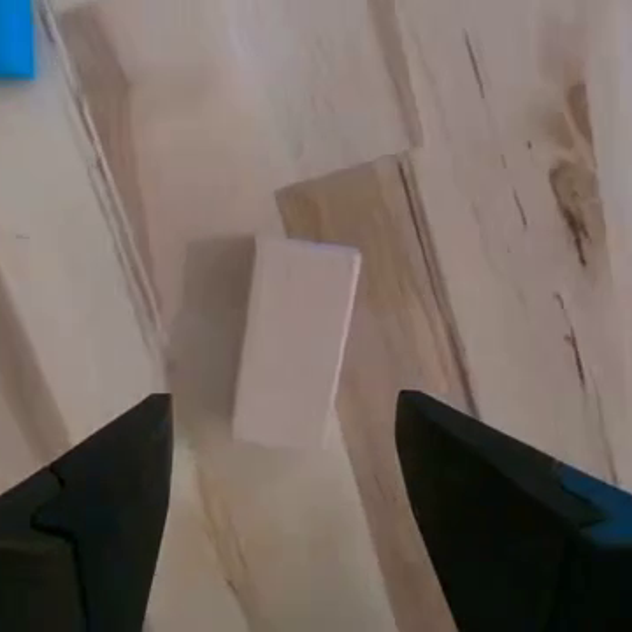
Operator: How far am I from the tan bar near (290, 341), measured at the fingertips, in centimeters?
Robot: 6.6 centimeters
